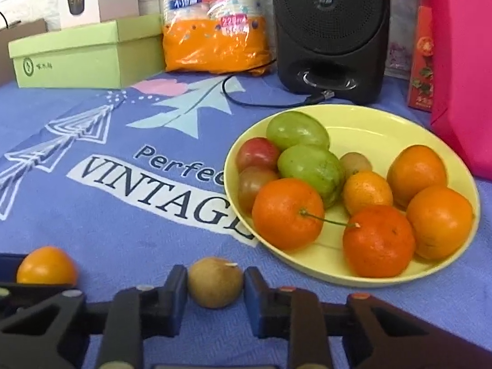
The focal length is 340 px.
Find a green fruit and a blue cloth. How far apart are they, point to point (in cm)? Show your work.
Green fruit: at (313, 165), depth ~ 19.7 cm
Blue cloth: at (111, 177), depth ~ 26.1 cm
Gap across the image ~ 14.3 cm
Depth gap = 26.1 - 19.7 = 6.4 cm
Straight-line distance = sqrt(gap across the image**2 + depth gap**2) = sqrt(14.3**2 + 6.4**2) = 15.7 cm
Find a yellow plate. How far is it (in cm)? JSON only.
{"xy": [378, 134], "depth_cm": 27.0}
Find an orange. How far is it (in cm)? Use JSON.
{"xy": [440, 215], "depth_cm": 15.2}
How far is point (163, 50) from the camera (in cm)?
46.1
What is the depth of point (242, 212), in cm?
20.7
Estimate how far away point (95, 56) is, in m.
0.413
